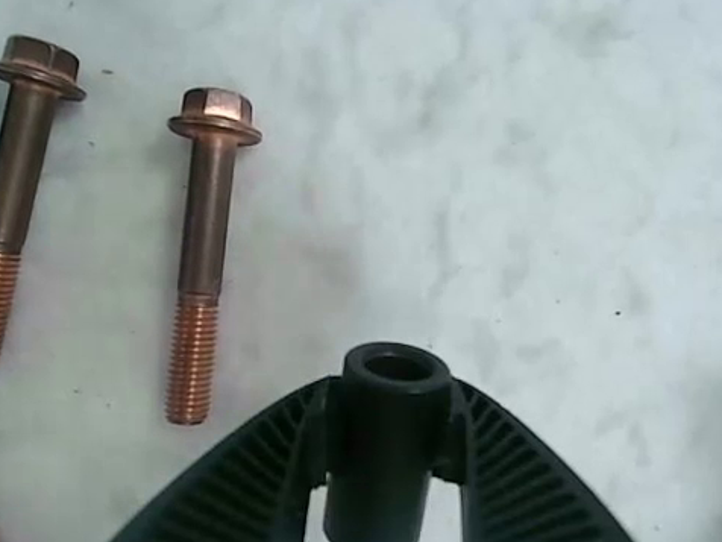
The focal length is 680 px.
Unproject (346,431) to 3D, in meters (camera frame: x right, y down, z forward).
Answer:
(-0.003, 0.028, 0.119)

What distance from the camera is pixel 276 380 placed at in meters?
0.158

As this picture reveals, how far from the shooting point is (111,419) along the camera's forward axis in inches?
6.24

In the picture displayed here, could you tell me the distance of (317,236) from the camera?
0.160 m

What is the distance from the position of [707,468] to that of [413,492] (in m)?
0.077

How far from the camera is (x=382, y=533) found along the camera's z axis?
123 mm

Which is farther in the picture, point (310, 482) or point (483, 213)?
point (483, 213)

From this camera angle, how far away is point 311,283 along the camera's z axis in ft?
0.523

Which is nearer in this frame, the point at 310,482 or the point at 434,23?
the point at 310,482

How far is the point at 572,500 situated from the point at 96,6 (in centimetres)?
15.0

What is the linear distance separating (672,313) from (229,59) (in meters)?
0.119

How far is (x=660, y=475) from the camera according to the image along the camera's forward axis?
15.2 centimetres

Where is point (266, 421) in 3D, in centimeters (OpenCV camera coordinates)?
(-1.6, 2.5, 11.5)

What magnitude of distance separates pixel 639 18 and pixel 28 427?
17.0 cm

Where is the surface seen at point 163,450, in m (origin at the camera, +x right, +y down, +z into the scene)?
(-0.045, 0.040, 0.158)

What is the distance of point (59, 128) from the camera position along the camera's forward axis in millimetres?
165

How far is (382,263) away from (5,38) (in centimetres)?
10.2

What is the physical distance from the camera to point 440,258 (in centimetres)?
15.8

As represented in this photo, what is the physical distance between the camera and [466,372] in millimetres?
156

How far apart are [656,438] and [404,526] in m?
0.067
